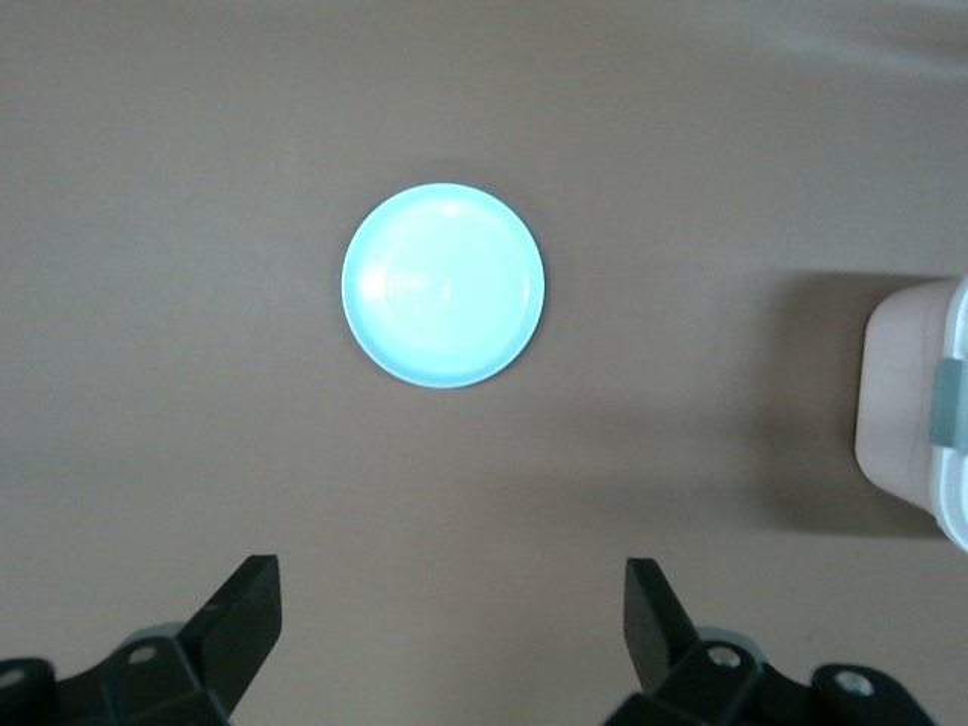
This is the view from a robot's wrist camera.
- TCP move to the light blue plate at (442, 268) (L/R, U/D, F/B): Left: 3.4 cm, up: 12.2 cm, forward: 39.2 cm
